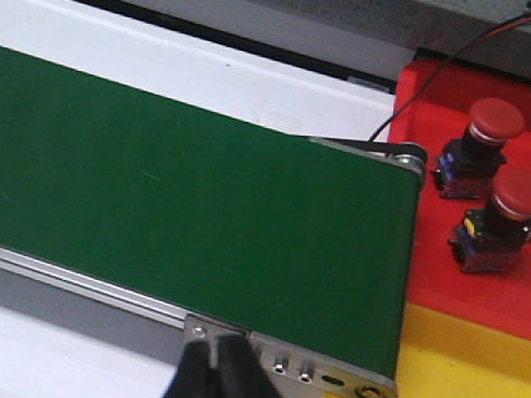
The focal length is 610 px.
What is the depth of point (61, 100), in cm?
40.0
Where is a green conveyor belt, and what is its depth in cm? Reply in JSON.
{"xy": [249, 225], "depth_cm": 35.6}
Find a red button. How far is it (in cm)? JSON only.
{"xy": [493, 116], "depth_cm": 42.7}
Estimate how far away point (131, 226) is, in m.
0.345
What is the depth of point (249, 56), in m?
0.563
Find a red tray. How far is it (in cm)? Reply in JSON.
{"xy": [517, 302], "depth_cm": 42.5}
